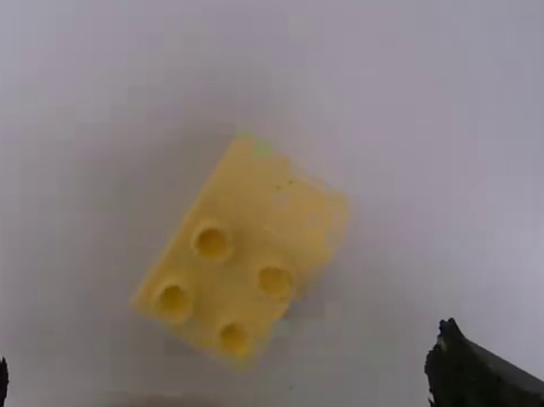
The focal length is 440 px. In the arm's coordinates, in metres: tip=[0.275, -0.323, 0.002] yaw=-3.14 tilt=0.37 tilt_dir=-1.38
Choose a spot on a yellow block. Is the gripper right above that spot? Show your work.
Yellow block: at (229, 261)
Where the gripper would land: (213, 341)
Offset right in the picture ≈ 0.003 m
Offset up in the picture ≈ 0.020 m
Picture right, in the arm's axes = (cos(yaw), sin(yaw)) = (cos(-3.14), sin(-3.14)) = (-1.000, -0.002)
Picture up, in the arm's axes = (-sin(yaw), cos(yaw)) = (0.002, -1.000)
Move = offset right · picture right + offset up · picture up = 0.003 · (-1.000, -0.002) + 0.020 · (0.002, -1.000) = (-0.003, -0.020) m
Goal = tip + move = (0.275, -0.323) + (-0.003, -0.020) = (0.272, -0.343) m
Distance to move = √((-0.003)² + (-0.020)²) = 0.02022 m
Lined up (within 0.02 m)? 0.02022 ≥ 0.02, so no
